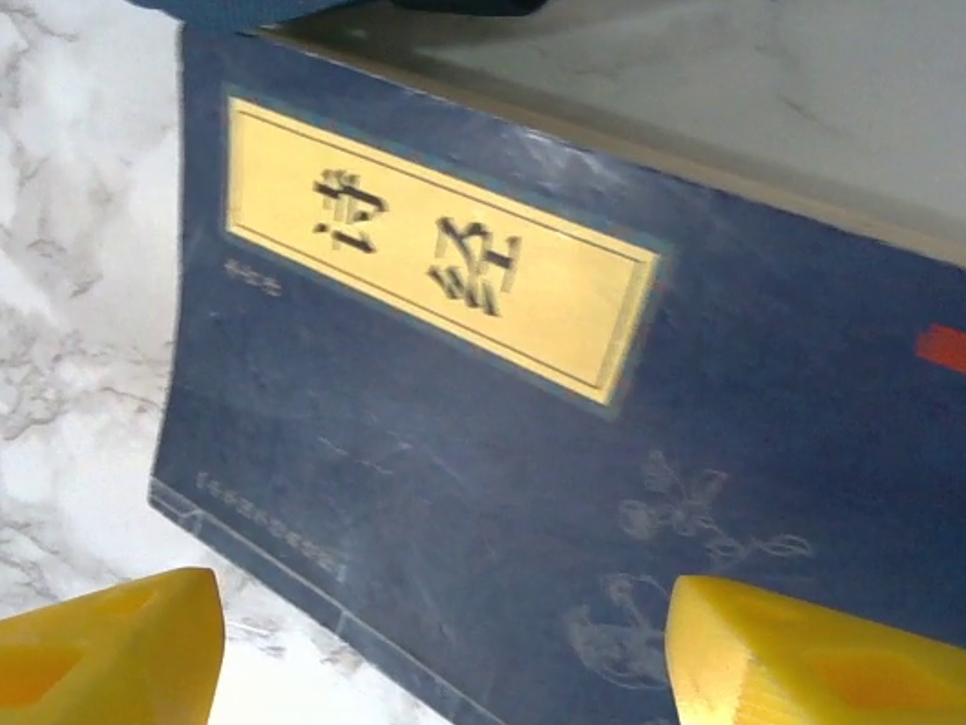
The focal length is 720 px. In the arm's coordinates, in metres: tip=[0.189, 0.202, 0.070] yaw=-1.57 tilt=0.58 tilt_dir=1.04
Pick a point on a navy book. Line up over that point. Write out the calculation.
Navy book: at (588, 492)
Going straight down, the gripper lands at: (573, 492)
Offset right in the picture ≈ 0.003 m
Offset up in the picture ≈ 0.001 m
Picture right, in the arm's axes = (cos(yaw), sin(yaw)) = (cos(-1.57), sin(-1.57)) = (0.001, -1.000)
Picture up, in the arm's axes = (-sin(yaw), cos(yaw)) = (1.000, 0.001)
Move = offset right * picture right + offset up * picture up = 0.003 * (0.001, -1.000) + 0.001 * (1.000, 0.001) = (0.001, -0.003) m
Target = tip + move = (0.189, 0.202) + (0.001, -0.003) = (0.190, 0.199) m
Length of the move = sqrt(0.001^2 + (-0.003)^2) = 0.003 m
Lined up before moving (within 0.02 m)? 0.003 < 0.02, so yes
